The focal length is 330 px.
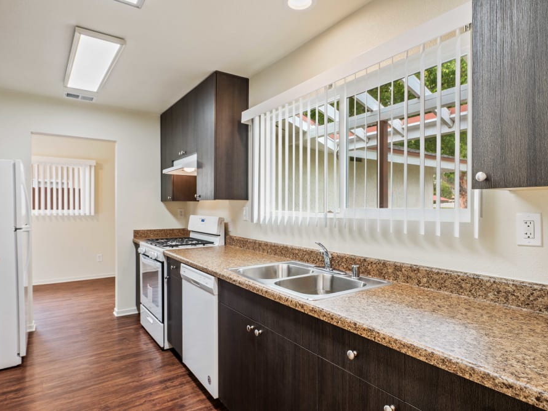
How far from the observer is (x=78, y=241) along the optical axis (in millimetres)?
5436

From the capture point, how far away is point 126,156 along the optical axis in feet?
12.4

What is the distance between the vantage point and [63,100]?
11.2 ft

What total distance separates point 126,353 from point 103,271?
334 centimetres

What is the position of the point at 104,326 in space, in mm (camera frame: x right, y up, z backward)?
(-1731, -1233, -3389)

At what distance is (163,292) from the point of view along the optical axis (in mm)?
2798

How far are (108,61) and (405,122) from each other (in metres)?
2.22

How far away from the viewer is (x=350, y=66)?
180 cm

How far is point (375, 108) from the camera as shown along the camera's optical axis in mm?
1761

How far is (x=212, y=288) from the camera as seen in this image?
6.60 feet

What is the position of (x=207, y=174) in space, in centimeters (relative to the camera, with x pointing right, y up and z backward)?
(-57, 27, -286)

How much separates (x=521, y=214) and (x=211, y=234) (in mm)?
2570

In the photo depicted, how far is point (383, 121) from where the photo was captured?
1.72m

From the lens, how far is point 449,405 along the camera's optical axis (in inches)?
34.9

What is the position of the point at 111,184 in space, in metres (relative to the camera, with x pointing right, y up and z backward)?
(-2.81, 0.36, -5.72)

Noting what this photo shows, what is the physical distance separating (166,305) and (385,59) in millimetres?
2405

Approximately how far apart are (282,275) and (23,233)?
2182 mm

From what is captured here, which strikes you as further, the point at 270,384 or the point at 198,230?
the point at 198,230

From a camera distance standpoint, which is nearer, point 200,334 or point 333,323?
point 333,323

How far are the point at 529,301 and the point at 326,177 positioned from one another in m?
1.14

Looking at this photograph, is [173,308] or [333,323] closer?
[333,323]

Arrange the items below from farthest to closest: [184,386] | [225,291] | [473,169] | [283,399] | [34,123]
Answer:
[34,123] > [184,386] > [225,291] > [283,399] > [473,169]

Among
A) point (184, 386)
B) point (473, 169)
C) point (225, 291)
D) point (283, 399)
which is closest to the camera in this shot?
point (473, 169)
